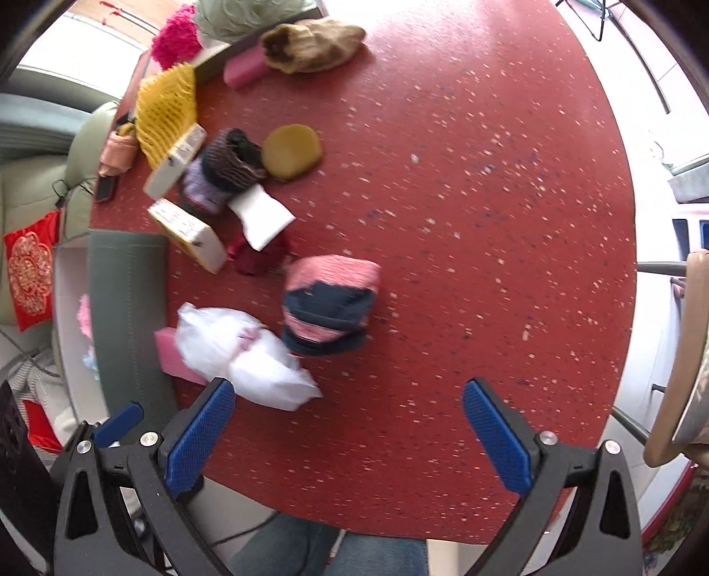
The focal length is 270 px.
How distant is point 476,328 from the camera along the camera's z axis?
0.164m

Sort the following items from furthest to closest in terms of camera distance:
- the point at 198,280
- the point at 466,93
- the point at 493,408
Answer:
the point at 198,280, the point at 466,93, the point at 493,408

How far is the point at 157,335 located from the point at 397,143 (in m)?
0.268

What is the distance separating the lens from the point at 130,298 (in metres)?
0.186

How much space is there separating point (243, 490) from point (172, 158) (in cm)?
34.0

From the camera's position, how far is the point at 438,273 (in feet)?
0.546

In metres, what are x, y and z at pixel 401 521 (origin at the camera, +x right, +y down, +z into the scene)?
(0.051, 0.209, 0.195)

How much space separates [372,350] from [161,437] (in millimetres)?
142

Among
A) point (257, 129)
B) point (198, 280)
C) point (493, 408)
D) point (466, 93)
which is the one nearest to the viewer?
point (493, 408)

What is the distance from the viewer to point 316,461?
207mm

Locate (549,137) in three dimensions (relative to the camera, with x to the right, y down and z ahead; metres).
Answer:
(0.149, -0.122, 0.131)

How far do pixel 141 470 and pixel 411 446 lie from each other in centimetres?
18.4

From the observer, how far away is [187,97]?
0.569 feet

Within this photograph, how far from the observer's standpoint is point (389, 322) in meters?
0.178

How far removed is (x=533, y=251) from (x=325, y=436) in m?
0.207

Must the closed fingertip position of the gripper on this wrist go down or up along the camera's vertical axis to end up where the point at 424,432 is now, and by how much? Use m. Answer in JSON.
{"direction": "down", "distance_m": 0.060}

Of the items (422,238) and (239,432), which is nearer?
(422,238)

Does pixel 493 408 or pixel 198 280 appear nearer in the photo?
pixel 493 408

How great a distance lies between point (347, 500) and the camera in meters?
0.205

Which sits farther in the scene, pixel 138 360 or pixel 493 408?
pixel 138 360

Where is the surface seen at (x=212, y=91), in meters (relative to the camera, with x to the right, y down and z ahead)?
(-0.142, -0.223, 0.196)

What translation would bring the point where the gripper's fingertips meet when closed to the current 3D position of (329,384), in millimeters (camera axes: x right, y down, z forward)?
(-15, 24, 65)

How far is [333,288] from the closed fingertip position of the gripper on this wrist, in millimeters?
48

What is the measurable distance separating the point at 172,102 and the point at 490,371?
367 millimetres

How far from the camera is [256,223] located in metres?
0.165

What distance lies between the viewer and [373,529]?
0.667 ft

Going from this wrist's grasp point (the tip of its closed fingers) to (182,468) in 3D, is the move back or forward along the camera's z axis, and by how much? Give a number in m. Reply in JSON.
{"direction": "back", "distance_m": 0.071}
